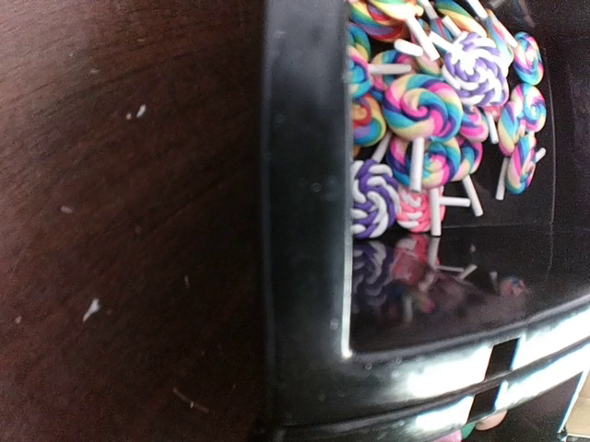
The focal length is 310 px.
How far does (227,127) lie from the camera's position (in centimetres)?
8.4

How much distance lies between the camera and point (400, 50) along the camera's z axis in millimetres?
85

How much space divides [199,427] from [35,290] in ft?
0.218

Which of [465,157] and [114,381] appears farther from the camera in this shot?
[465,157]

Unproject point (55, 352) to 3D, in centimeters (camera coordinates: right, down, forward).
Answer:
(-5.4, 2.7, 5.0)

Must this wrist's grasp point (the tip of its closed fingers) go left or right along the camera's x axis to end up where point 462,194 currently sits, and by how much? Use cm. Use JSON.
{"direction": "right", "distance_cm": 6.4}

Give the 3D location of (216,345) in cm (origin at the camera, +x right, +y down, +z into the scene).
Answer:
(-2.6, 3.5, 8.8)

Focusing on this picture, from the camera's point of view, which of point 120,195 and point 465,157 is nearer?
point 120,195

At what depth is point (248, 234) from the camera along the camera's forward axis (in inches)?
3.75

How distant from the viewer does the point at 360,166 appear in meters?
0.097

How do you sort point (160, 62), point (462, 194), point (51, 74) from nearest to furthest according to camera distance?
point (51, 74)
point (160, 62)
point (462, 194)

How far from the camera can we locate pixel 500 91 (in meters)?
0.090

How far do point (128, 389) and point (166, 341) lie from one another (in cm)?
1.7

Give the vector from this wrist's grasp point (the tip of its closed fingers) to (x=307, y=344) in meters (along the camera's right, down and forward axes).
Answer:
(0.000, -0.037, -0.052)

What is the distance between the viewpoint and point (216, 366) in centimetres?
8.8

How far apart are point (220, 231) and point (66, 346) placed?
0.052 m

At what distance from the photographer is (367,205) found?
0.096 metres

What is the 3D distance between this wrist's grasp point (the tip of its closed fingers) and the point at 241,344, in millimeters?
26

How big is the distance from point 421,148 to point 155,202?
79 mm

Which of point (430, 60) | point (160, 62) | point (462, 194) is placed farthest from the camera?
point (462, 194)

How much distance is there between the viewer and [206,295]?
84mm

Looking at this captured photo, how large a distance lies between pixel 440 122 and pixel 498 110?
1.35 inches

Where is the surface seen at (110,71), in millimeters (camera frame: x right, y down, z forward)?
(-44, -36, 55)

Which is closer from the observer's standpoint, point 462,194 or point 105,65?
point 105,65

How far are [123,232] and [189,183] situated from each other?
22 mm

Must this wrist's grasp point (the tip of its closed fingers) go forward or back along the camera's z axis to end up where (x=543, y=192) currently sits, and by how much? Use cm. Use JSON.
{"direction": "forward", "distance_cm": 3.2}

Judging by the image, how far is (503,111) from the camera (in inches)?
3.83
